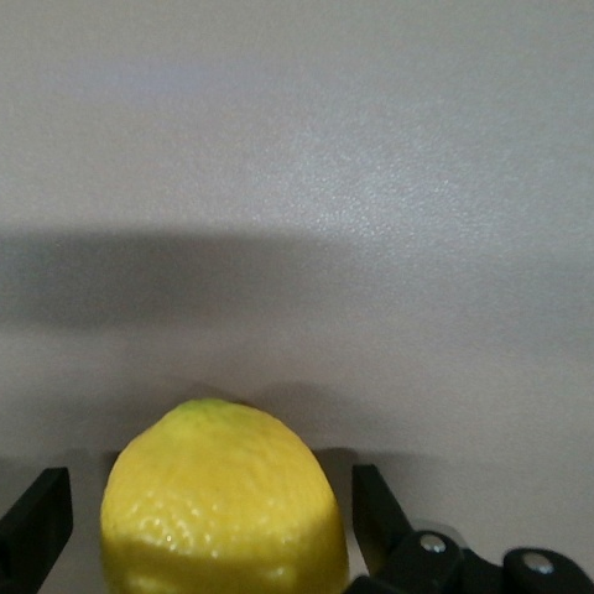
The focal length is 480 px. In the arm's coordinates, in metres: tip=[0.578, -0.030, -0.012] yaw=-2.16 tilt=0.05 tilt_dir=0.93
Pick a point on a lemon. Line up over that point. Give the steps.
Lemon: at (223, 507)
Spot straight below the gripper: (212, 473)
Offset right in the image: about 0.008 m
Offset up in the image: about 0.019 m (measured parallel to the ground, though from here the point appears below the landing spot)
Image right, in the arm's axes = (cos(yaw), sin(yaw)) = (cos(-2.16), sin(-2.16)) = (-0.556, -0.831)
Image up, in the arm's axes = (-sin(yaw), cos(yaw)) = (0.831, -0.556)
Move = offset right * image right + offset up * image up = 0.008 * (-0.556, -0.831) + 0.019 * (0.831, -0.556) = (0.011, -0.017) m
Goal = tip + move = (0.578, -0.030) + (0.011, -0.017) = (0.589, -0.047) m
Length of the move = sqrt(0.011^2 + (-0.017)^2) = 0.02025 m
Lined up before moving (within 0.02 m)? 0.02025 >= 0.02, so no
